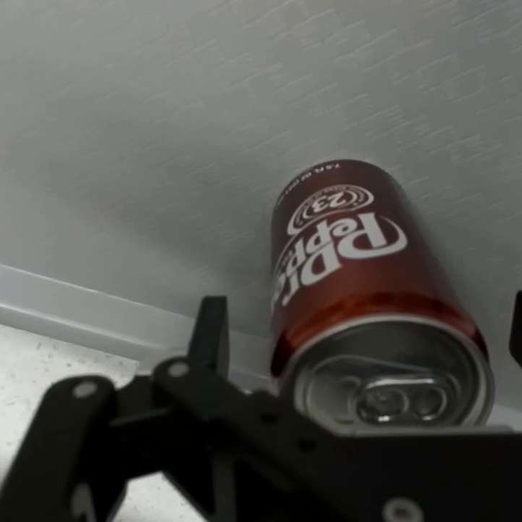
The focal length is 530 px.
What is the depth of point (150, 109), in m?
0.200
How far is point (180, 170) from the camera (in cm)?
21.2
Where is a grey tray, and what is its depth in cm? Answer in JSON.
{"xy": [67, 142], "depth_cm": 20.7}
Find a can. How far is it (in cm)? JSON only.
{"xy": [380, 356], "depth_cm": 13.1}
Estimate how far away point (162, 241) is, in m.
0.228
